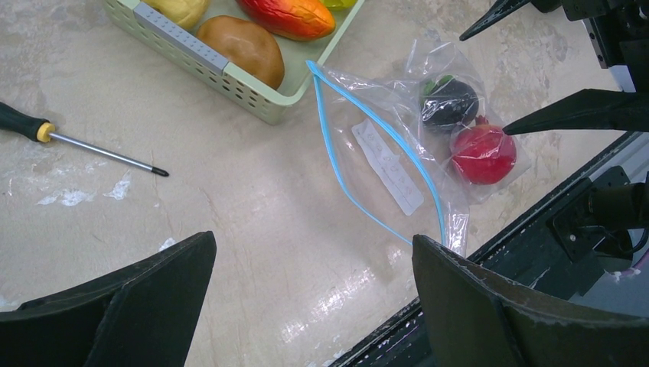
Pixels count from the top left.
Suppose a toy car drives from the red fruit at column 483, row 148 straight to the photo's right side. Does it have to cross the middle of the photo?
(a) yes
(b) no
(b) no
Would pulling the basket at column 134, row 15 to the left bring it closer to the centre of the photo?
(a) yes
(b) no
(b) no
If the camera panned right, would the red fruit at column 483, row 148's distance from the centre of the view grow?
(a) no
(b) yes
(a) no
